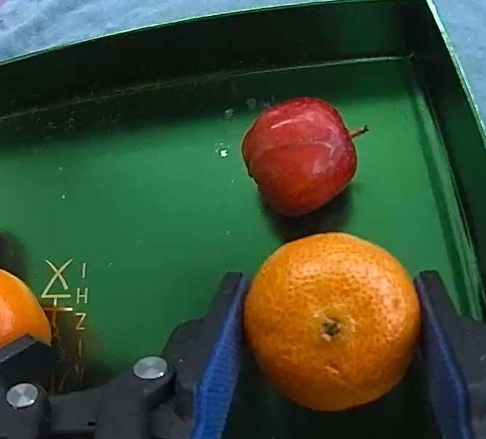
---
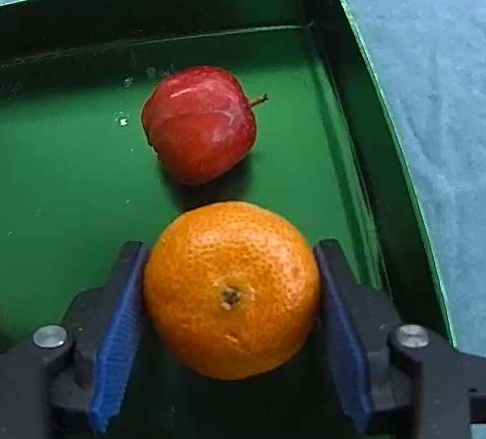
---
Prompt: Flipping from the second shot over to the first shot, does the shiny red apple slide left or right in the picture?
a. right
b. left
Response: a

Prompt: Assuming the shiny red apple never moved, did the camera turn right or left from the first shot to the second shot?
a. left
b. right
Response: b

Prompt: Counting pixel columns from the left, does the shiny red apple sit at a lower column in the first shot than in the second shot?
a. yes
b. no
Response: b

